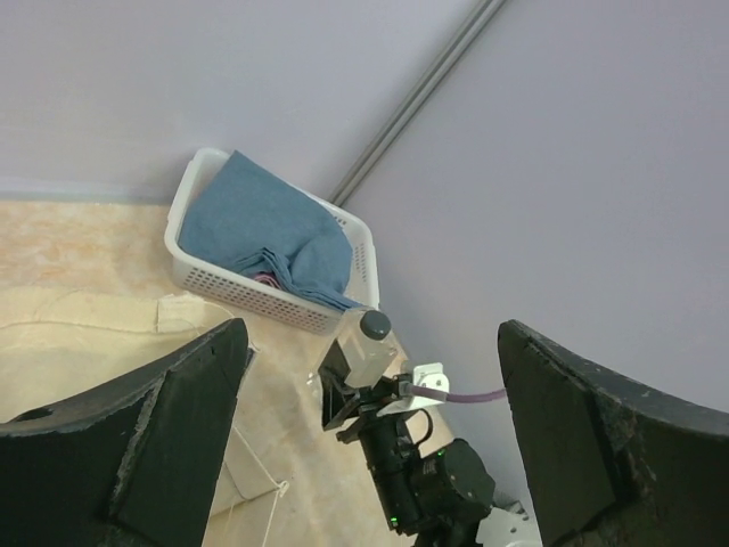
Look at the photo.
Give the depth of the spot at 455,270 relative to the camera. Answer in centimeters. Digits only. -> 86.2
Compute the depth of the spot at 648,274 in camera coordinates. Answer in centimeters. Digits only. -> 64.0
Estimate, in the real 3D scene, the distance from the spot at 40,503 to the spot at 50,352. Answer in centimeters. Digits only. -> 35.8
Which one's further back, the spot at 50,352 or the spot at 443,450? -> spot at 443,450
Which is the more faraway one, the spot at 450,368 or the spot at 531,213? -> spot at 450,368
